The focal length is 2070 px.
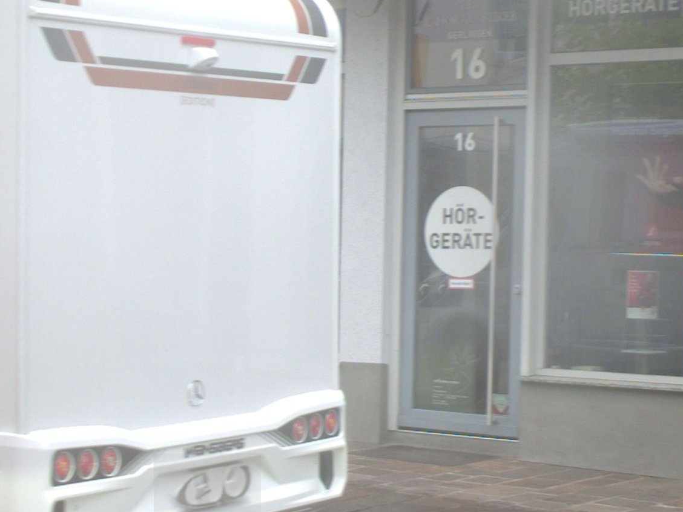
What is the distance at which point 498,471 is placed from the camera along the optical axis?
13.0m

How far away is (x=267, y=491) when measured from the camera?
8.14 meters

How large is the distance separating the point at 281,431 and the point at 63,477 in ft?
4.03

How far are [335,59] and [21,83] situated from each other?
1.70 metres

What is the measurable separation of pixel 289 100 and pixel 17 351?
1623mm

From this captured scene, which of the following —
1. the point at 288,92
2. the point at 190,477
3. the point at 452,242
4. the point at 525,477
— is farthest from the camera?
the point at 452,242

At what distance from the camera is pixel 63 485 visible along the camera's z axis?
738 centimetres

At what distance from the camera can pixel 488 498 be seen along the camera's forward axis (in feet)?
39.1

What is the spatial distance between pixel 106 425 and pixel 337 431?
1434mm

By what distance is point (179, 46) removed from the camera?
7.70 meters

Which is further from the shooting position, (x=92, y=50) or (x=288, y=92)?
(x=288, y=92)

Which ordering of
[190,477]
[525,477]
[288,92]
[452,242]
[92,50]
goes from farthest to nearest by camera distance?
[452,242], [525,477], [288,92], [190,477], [92,50]

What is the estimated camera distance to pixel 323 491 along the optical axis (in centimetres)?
854

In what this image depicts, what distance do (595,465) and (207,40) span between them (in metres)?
5.88

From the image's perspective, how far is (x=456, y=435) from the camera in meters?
13.8

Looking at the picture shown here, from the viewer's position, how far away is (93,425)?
24.1 ft

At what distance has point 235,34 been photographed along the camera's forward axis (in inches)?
314

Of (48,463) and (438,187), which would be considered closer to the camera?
(48,463)

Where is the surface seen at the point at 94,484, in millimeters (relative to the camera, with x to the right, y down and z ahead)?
(-875, 804, 7318)

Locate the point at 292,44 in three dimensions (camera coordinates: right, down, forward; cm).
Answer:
(-20, -85, 837)

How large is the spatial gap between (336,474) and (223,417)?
0.81m

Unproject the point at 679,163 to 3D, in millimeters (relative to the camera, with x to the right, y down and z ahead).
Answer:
(2134, -581, 13139)

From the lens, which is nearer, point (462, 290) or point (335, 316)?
point (335, 316)
